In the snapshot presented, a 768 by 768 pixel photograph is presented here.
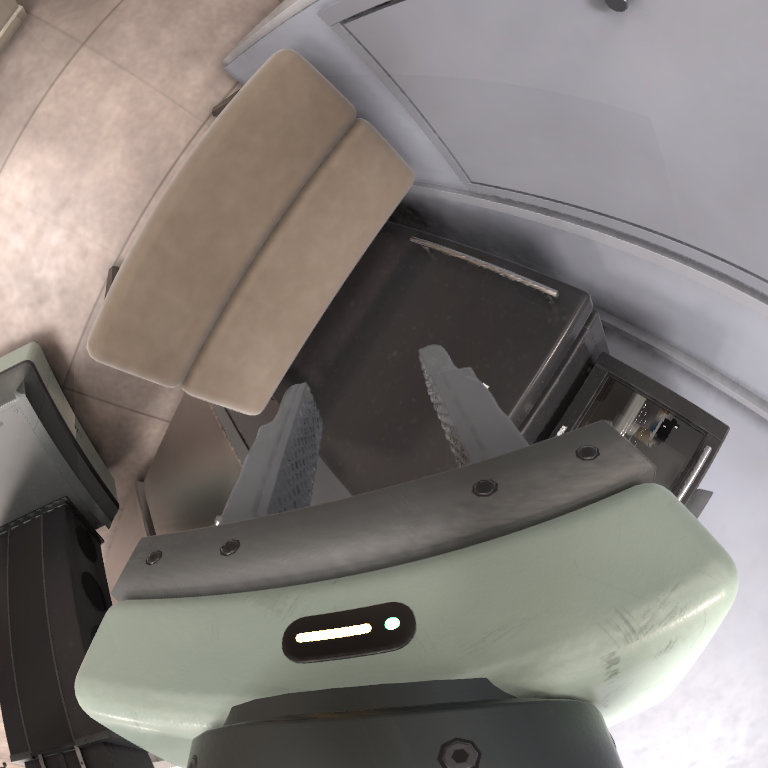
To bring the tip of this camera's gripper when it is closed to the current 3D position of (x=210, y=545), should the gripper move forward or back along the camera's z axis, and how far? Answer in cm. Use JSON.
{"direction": "back", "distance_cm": 11.4}

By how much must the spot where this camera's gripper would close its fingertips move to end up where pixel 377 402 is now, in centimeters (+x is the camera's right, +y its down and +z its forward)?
(-0.5, 3.3, 54.8)

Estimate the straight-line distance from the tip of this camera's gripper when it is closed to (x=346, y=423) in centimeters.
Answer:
58.7

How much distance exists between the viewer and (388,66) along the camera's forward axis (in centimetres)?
48.3

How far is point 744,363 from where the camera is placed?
0.564 m

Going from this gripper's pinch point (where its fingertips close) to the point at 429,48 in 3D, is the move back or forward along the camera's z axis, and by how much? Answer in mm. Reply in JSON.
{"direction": "forward", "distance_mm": 212}

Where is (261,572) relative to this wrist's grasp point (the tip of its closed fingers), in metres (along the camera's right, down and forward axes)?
(-0.014, 0.031, -0.124)

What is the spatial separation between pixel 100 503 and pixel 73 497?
10.4cm

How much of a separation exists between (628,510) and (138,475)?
4.930ft

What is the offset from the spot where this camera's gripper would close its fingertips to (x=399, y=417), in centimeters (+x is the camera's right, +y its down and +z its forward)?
(3.4, 5.7, 50.7)

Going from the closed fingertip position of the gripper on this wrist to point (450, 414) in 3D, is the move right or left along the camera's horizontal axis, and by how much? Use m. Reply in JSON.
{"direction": "right", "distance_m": 0.027}

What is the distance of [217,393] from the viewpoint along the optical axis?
0.702m

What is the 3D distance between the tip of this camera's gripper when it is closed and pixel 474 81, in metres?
0.499

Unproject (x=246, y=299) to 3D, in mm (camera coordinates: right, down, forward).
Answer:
(-241, -148, 651)

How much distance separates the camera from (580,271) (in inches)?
31.65

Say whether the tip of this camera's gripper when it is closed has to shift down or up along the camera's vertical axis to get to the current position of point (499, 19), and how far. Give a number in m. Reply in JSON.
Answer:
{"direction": "up", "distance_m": 0.402}

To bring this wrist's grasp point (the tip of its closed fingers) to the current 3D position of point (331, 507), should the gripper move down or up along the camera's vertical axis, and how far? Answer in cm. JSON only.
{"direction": "down", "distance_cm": 2.2}

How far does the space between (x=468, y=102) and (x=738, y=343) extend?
65.0 centimetres

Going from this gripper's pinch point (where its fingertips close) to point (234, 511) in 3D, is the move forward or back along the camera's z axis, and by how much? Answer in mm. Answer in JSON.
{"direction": "back", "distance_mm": 87}

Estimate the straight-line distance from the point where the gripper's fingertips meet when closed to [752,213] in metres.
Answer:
0.488
